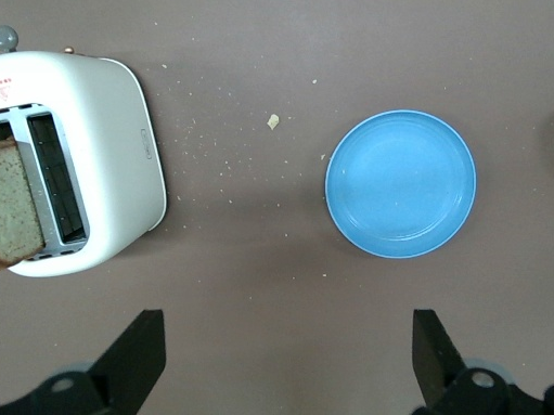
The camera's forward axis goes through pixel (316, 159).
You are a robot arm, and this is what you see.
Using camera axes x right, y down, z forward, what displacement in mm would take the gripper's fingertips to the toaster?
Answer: [-219, -110, 229]
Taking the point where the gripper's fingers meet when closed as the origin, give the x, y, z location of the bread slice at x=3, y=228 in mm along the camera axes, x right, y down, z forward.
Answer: [-265, -2, 202]
